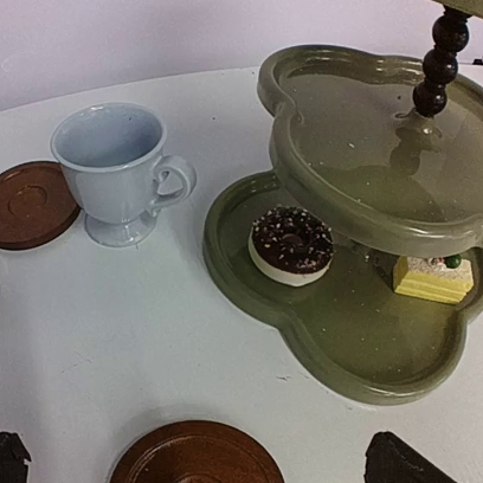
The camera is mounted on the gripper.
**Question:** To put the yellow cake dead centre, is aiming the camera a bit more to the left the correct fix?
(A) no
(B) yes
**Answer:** (A)

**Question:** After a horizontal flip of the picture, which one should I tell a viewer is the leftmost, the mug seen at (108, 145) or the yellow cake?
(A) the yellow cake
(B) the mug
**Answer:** (A)

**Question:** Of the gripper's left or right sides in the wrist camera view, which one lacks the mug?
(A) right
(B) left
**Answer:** (A)

